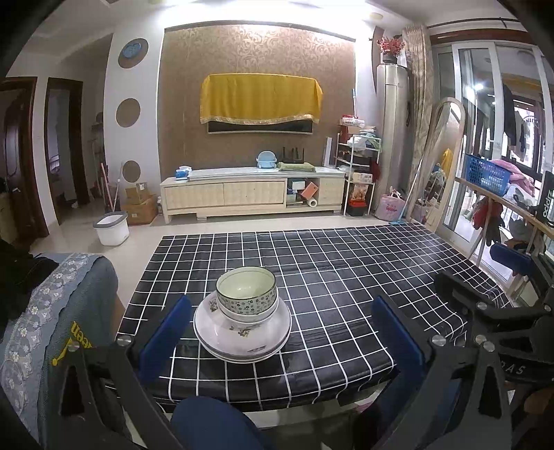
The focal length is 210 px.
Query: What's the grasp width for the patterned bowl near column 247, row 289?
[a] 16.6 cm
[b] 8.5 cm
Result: b
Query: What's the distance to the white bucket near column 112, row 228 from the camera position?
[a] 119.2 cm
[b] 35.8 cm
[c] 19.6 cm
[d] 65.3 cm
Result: a
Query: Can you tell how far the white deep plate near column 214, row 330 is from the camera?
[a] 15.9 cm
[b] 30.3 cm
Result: b
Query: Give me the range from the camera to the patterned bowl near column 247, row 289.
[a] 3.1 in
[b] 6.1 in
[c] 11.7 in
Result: c
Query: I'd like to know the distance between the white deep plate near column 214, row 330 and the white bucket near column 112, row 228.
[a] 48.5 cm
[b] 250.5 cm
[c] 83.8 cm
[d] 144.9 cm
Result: d
